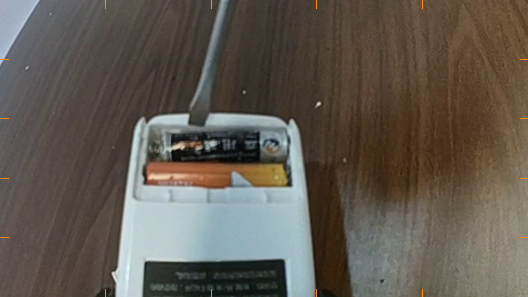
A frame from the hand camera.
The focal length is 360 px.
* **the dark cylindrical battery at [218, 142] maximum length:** 4.6 cm.
